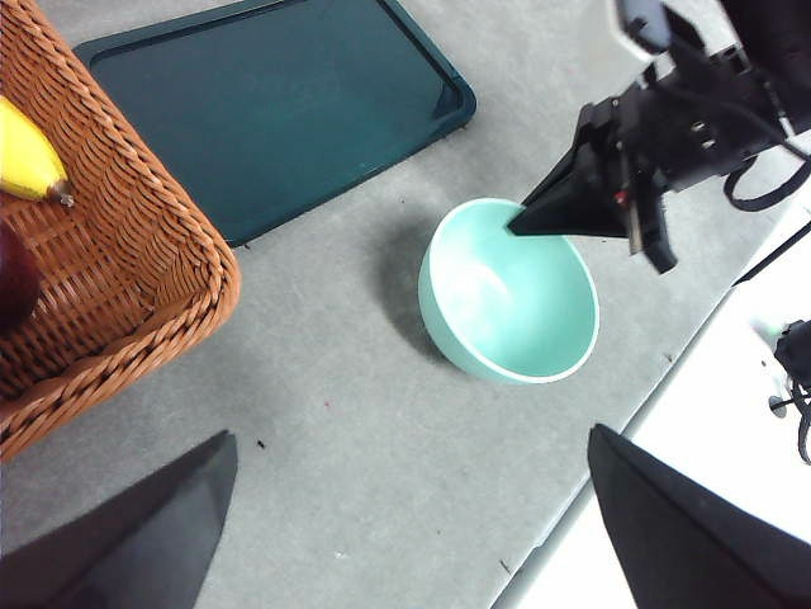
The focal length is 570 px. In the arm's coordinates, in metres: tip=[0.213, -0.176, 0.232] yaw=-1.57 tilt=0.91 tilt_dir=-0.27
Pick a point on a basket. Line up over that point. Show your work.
Basket: pixel (142, 275)
Spot straight below the gripper: (286, 554)
Offset right in the image: about -0.094 m
Offset up in the image: about 0.133 m
Image right, in the arm's axes = (cos(yaw), sin(yaw)) = (cos(-1.57), sin(-1.57)) = (0.001, -1.000)
Image up, in the arm's axes = (-sin(yaw), cos(yaw)) = (1.000, 0.001)
Move = offset right * image right + offset up * image up = -0.094 * (0.001, -1.000) + 0.133 * (1.000, 0.001) = (0.133, 0.094) m
New position = tip + move = (0.213, -0.176) + (0.133, 0.094) = (0.346, -0.082) m
Distance to move = sqrt(0.133^2 + 0.094^2) = 0.163 m
Already lined up (within 0.02 m)? 0.163 >= 0.02, so no
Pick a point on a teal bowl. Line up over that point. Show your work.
Teal bowl: pixel (508, 301)
Spot straight below the gripper: (286, 554)
Offset right in the image: about 0.141 m
Offset up in the image: about 0.172 m
Image right, in the arm's axes = (cos(yaw), sin(yaw)) = (cos(-1.57), sin(-1.57)) = (0.001, -1.000)
Image up, in the arm's axes = (-sin(yaw), cos(yaw)) = (1.000, 0.001)
Move = offset right * image right + offset up * image up = 0.141 * (0.001, -1.000) + 0.172 * (1.000, 0.001) = (0.172, -0.141) m
New position = tip + move = (0.213, -0.176) + (0.172, -0.141) = (0.385, -0.317) m
Distance to move = sqrt(0.172^2 + (-0.141)^2) = 0.222 m
Already lined up (within 0.02 m)? 0.222 >= 0.02, so no
